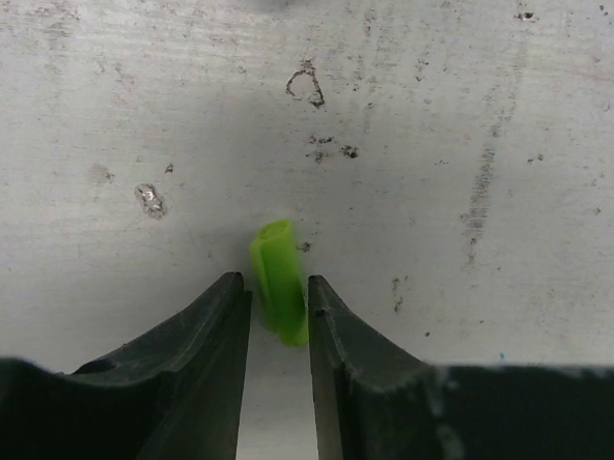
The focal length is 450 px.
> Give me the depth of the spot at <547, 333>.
0.178 meters
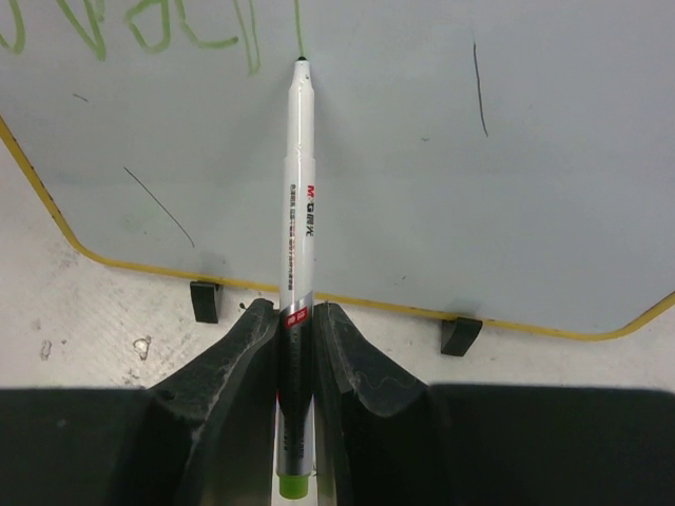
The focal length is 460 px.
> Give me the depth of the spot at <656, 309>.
0.225 meters
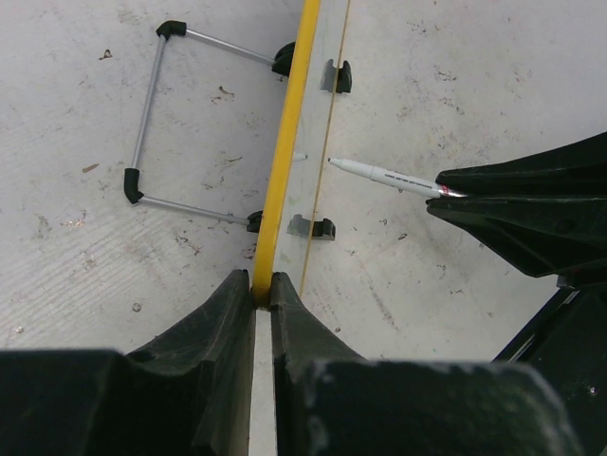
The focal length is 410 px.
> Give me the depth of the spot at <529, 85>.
0.495 meters
